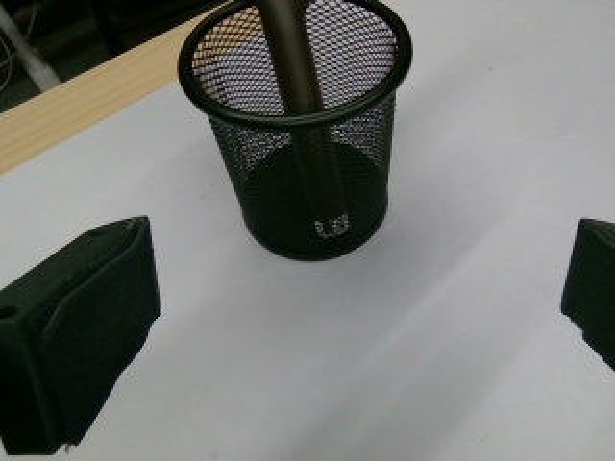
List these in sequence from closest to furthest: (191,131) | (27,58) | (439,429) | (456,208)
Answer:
1. (439,429)
2. (456,208)
3. (191,131)
4. (27,58)

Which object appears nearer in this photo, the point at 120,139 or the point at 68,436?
the point at 68,436

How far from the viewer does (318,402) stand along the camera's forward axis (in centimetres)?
18.1

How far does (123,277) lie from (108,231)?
12 mm

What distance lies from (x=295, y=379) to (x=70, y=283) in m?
0.14

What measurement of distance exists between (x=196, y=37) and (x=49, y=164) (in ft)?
0.55

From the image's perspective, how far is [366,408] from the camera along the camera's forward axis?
0.582 ft

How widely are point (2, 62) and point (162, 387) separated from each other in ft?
5.81

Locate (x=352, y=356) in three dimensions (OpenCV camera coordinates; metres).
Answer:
(0.021, 0.058, 0.190)

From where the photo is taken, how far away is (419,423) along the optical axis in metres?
0.17

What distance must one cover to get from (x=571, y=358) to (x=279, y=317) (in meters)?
0.14

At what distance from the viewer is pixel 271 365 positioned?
19.2 centimetres

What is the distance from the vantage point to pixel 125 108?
0.30 meters

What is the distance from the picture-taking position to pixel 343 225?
20.3 cm

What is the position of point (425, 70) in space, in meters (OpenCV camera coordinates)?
(0.086, -0.117, 0.298)

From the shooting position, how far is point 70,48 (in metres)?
1.54

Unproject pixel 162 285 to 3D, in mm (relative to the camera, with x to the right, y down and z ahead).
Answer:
(-75, 28, 220)

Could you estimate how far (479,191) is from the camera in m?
0.23

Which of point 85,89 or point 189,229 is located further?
point 85,89

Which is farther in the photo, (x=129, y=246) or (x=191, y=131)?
(x=191, y=131)

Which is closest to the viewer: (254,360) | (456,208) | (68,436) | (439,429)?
(68,436)

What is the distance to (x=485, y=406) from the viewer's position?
17.3 centimetres

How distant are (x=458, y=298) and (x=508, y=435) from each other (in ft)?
0.20
